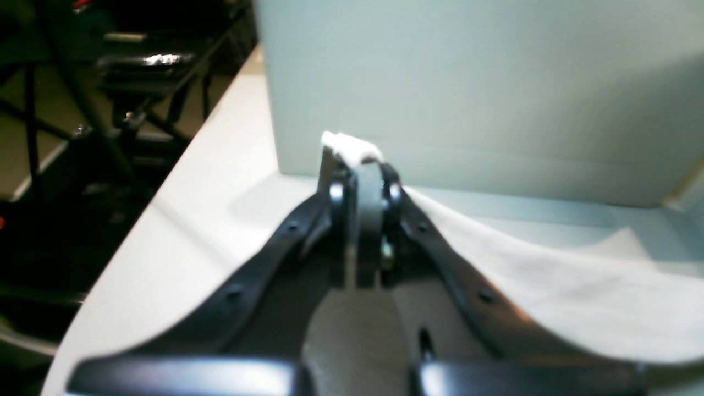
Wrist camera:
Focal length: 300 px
**Looking at this photo, would you say the surface at (x=410, y=258) is nearer to the camera than the surface at (x=254, y=168)? Answer yes or no.**
Yes.

**Need depth of the surface at (x=274, y=185) from the camera.**
Roughly 59.0 centimeters.

**Is distance camera to the surface at (x=528, y=36) smaller than 20 centimeters? Answer yes or no.**
No.

